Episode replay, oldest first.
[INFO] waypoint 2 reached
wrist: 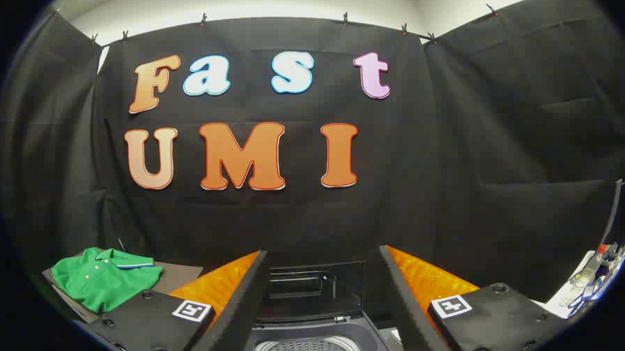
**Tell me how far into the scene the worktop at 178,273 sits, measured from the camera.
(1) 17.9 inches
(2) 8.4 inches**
(1) 17.9 inches

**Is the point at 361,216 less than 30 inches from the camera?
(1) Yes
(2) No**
(2) No

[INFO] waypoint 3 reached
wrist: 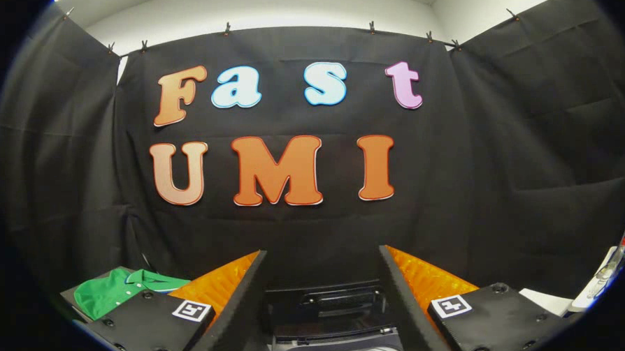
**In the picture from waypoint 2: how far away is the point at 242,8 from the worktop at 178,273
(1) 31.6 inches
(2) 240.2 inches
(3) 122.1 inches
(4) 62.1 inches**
(4) 62.1 inches

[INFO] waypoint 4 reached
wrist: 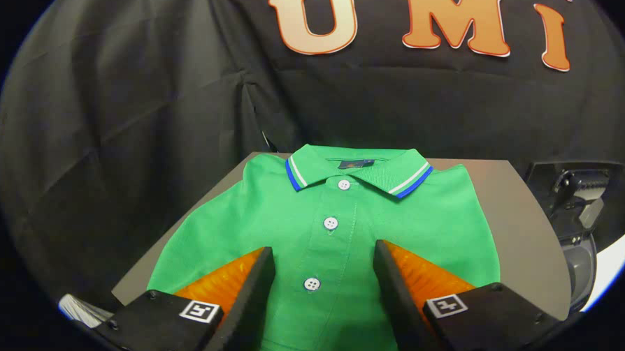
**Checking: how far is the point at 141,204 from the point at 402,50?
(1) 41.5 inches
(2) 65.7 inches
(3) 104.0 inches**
(1) 41.5 inches

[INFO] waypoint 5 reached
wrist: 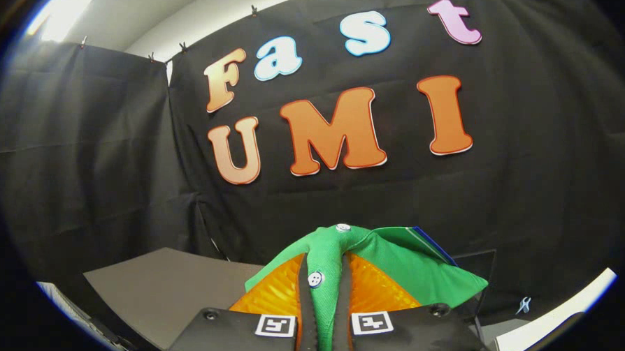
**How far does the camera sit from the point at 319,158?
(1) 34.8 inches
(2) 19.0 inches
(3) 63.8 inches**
(1) 34.8 inches

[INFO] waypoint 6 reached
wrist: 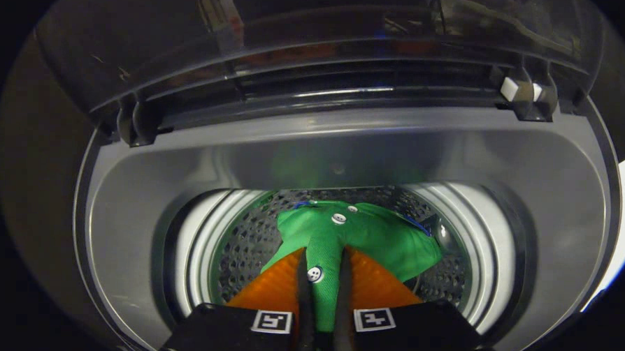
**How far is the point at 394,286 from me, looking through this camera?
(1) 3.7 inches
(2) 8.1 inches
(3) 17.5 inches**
(1) 3.7 inches

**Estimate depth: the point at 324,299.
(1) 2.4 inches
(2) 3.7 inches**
(2) 3.7 inches

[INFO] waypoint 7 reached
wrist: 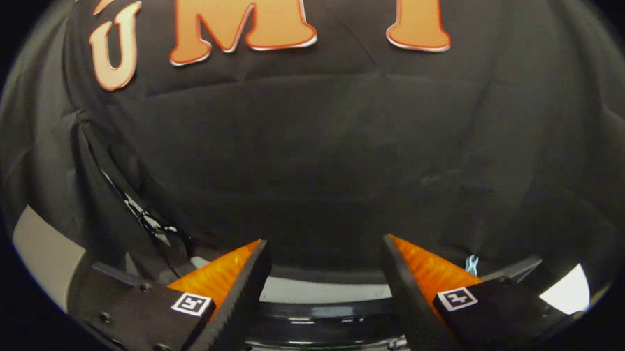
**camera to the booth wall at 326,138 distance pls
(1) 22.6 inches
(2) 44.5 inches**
(1) 22.6 inches

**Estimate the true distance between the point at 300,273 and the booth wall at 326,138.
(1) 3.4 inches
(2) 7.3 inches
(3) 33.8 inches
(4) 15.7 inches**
(3) 33.8 inches

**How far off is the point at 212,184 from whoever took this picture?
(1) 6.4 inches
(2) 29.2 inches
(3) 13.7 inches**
(2) 29.2 inches

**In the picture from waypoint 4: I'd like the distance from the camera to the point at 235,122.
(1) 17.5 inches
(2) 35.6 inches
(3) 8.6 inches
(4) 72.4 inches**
(2) 35.6 inches

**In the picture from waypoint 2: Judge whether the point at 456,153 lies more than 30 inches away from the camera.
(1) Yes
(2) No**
(1) Yes

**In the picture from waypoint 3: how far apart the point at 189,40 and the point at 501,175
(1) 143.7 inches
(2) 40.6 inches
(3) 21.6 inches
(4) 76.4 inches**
(4) 76.4 inches

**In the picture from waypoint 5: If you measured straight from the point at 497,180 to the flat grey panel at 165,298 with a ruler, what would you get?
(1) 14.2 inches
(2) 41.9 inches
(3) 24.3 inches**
(2) 41.9 inches

